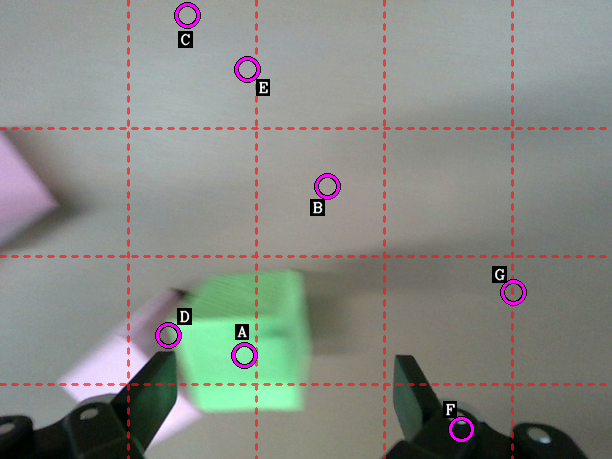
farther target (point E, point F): point E
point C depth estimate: 20.3 centimeters
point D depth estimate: 22.8 centimeters
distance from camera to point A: 19.3 centimeters
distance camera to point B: 22.5 centimeters
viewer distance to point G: 23.4 centimeters
